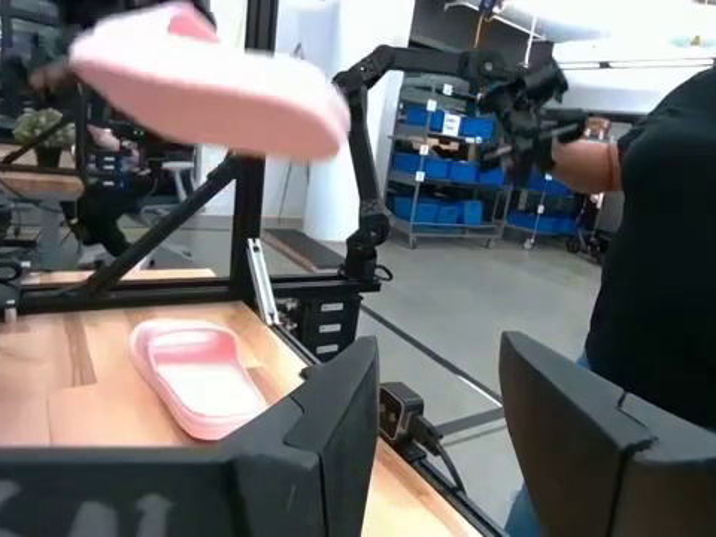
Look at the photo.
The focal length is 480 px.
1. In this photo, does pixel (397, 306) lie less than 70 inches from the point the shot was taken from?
nope
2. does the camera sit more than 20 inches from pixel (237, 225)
yep
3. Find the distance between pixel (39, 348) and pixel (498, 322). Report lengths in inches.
131.0
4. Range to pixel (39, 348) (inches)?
23.7
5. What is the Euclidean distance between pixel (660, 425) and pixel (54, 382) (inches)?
23.9
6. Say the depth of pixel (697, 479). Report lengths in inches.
1.7
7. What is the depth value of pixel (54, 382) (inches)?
21.1
